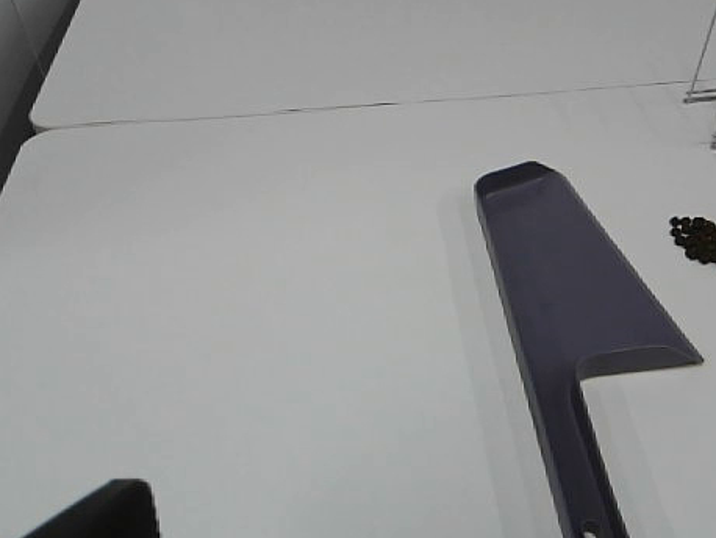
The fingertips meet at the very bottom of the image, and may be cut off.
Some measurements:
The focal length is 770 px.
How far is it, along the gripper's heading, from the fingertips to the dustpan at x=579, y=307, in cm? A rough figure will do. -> 36cm.
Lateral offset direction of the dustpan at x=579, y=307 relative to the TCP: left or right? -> Right.
